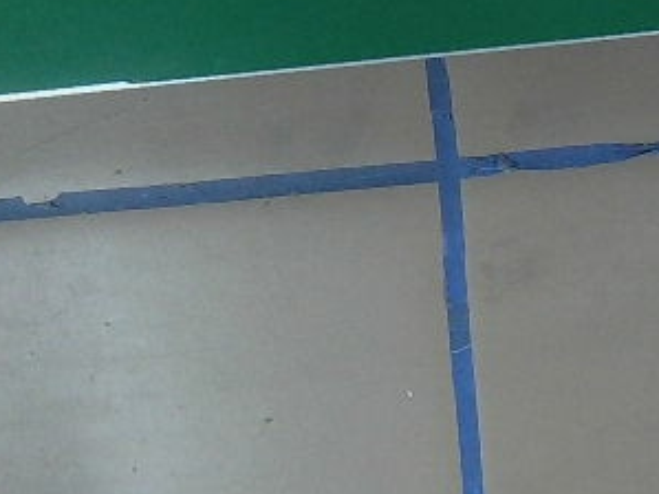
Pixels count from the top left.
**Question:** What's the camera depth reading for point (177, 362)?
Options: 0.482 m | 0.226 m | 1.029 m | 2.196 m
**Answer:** 0.482 m

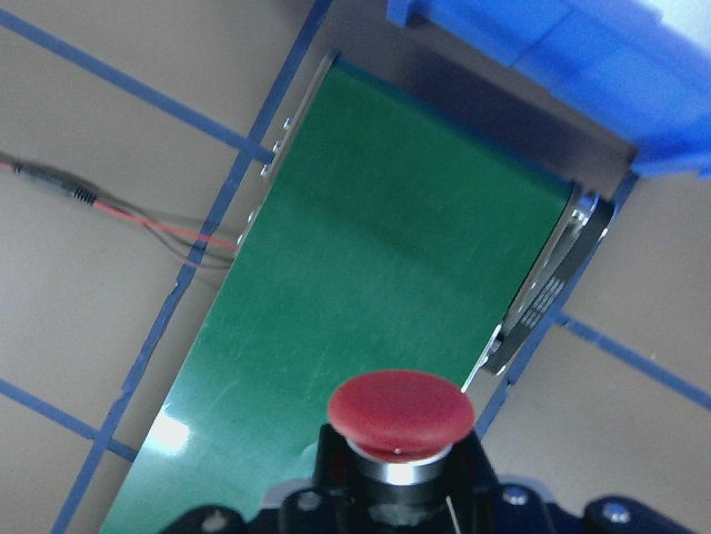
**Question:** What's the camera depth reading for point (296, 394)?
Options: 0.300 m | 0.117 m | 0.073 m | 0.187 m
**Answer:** 0.300 m

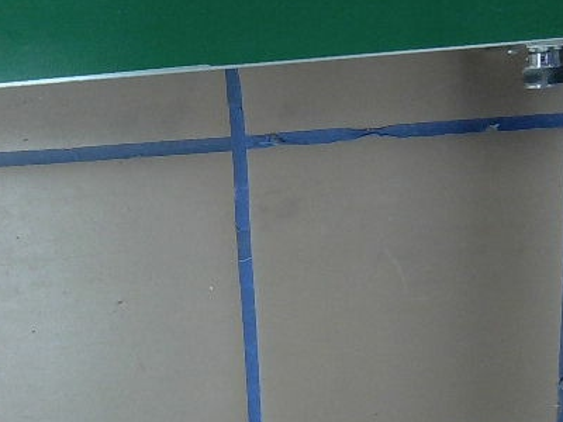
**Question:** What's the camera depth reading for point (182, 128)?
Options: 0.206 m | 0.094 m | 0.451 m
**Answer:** 0.451 m

